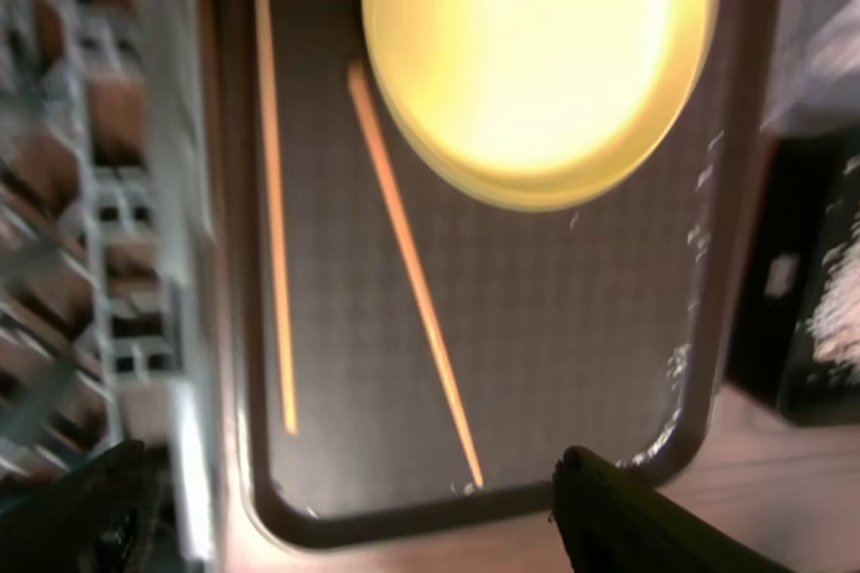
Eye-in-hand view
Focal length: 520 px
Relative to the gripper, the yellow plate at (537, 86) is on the right.
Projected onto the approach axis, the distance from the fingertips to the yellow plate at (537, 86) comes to 214 millimetres.
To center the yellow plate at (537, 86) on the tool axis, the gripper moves 94 millimetres to the right and 48 millimetres up.
